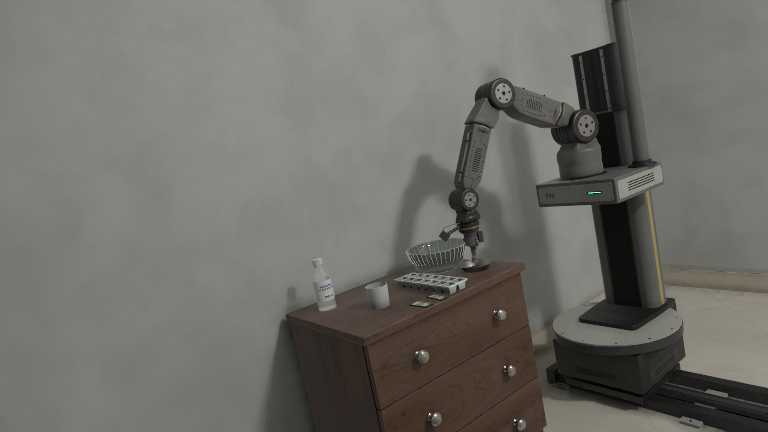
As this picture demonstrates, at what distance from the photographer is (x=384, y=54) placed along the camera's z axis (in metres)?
1.804

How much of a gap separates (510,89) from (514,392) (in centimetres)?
92.9

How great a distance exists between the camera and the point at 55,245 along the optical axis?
1.204 m

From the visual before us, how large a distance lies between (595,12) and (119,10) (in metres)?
2.289

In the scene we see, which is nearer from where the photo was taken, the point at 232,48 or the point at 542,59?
the point at 232,48

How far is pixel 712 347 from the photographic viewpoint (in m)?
2.012

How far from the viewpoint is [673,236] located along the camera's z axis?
2.695 m

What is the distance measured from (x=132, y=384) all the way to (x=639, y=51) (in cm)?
269.1

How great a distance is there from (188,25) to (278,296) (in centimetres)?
81.6

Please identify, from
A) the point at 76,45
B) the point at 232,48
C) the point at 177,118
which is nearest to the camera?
the point at 76,45

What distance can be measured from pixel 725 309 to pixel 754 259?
31.7 centimetres

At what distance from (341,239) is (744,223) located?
2.011 metres

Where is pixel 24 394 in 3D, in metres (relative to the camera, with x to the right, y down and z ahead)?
(-0.827, 0.411, 1.162)

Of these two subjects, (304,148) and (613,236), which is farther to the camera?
(613,236)

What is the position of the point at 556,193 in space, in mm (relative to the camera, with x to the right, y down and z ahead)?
(582, -76, 1706)

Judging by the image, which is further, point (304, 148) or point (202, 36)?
point (304, 148)

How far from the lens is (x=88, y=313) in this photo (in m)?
1.241

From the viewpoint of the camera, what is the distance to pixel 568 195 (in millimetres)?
1672

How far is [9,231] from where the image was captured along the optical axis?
3.782ft

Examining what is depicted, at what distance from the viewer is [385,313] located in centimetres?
133.7

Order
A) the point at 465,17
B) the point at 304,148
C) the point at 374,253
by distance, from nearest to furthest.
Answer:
the point at 304,148 → the point at 374,253 → the point at 465,17

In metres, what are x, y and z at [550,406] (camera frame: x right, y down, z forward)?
(0.604, 0.691, 1.832)

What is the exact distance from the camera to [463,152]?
1566 millimetres
